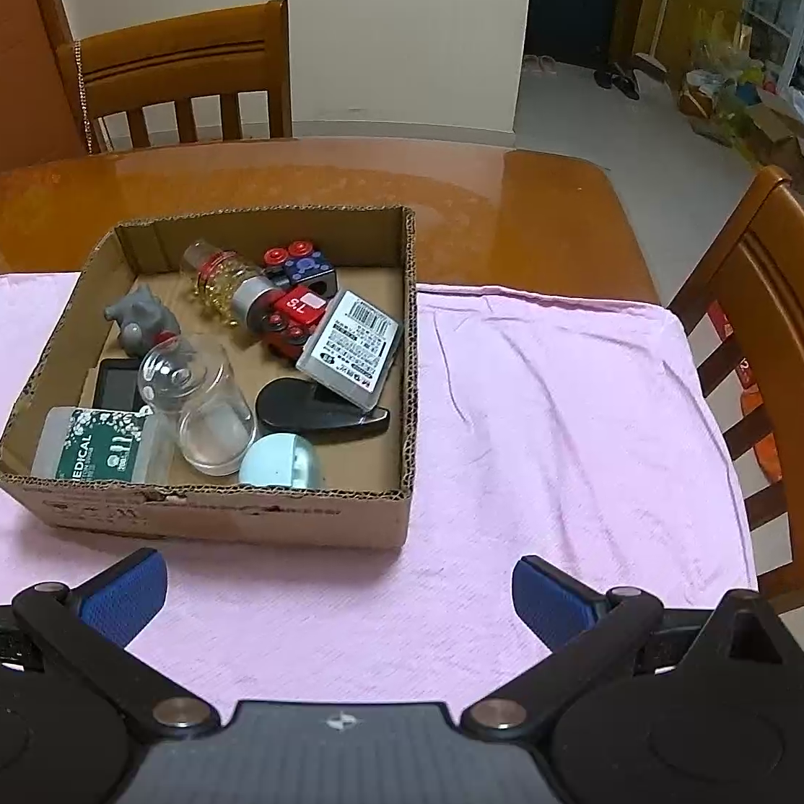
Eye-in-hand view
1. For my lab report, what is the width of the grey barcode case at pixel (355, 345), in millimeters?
My estimate is 53 millimeters.
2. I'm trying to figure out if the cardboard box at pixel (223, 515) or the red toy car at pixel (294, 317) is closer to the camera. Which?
I'd say the cardboard box.
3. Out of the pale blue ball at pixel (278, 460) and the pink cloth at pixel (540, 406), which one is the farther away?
The pink cloth, I'd say.
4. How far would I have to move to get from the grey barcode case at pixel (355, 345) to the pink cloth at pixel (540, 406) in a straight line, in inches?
Estimated: 5.5 inches.
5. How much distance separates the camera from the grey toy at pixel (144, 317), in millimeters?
Roughly 341 millimeters.
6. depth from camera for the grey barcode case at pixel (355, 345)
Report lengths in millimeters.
Its depth is about 343 millimeters.
